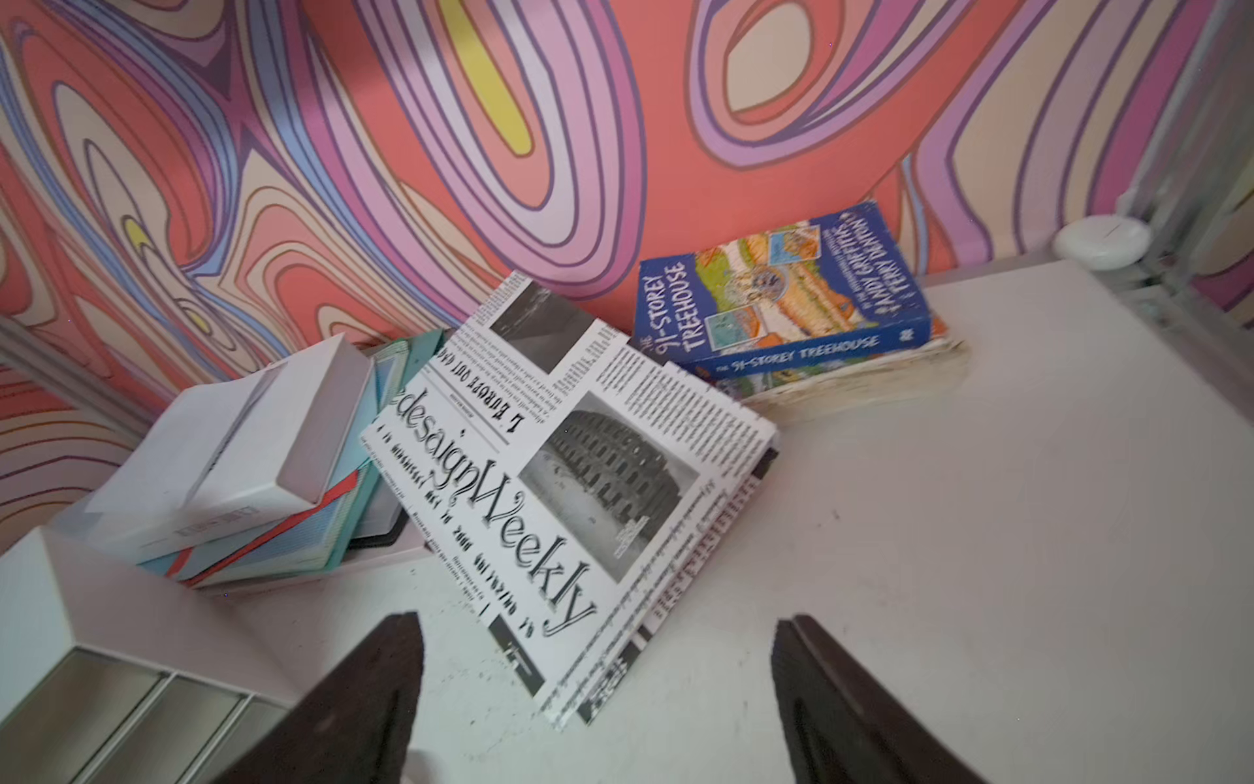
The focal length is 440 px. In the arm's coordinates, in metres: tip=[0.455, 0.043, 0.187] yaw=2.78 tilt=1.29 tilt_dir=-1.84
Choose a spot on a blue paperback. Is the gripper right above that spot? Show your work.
Blue paperback: at (787, 298)
Going straight down, the gripper lands at: (719, 777)
Gap right in the picture ~ 0.103 m
Gap up in the picture ~ 0.255 m
Picture right, in the arm's axes = (cos(yaw), sin(yaw)) = (cos(2.78), sin(2.78)) = (-0.935, 0.354)
Picture up, in the arm's axes = (-sin(yaw), cos(yaw)) = (-0.354, -0.935)
Move = gap right * picture right + gap up * picture up = 0.103 * (-0.935, 0.354) + 0.255 * (-0.354, -0.935) = (-0.187, -0.202) m
Target = tip + move = (0.455, 0.043) + (-0.187, -0.202) = (0.268, -0.159) m
Length of the move = sqrt((-0.187)**2 + (-0.202)**2) = 0.275 m
Lined up (within 0.02 m)? 0.275 >= 0.02, so no
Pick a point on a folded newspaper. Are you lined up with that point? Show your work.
Folded newspaper: at (577, 503)
Going straight down, the gripper lands at: (719, 777)
Gap right in the picture ~ -0.056 m
Gap up in the picture ~ 0.115 m
Picture right, in the arm's axes = (cos(yaw), sin(yaw)) = (cos(2.78), sin(2.78)) = (-0.935, 0.354)
Picture up, in the arm's axes = (-sin(yaw), cos(yaw)) = (-0.354, -0.935)
Move = gap right * picture right + gap up * picture up = -0.056 * (-0.935, 0.354) + 0.115 * (-0.354, -0.935) = (0.012, -0.127) m
Target = tip + move = (0.455, 0.043) + (0.012, -0.127) = (0.467, -0.084) m
Length of the move = sqrt(0.012**2 + (-0.127)**2) = 0.128 m
Lined up (within 0.02 m)? 0.128 >= 0.02, so no
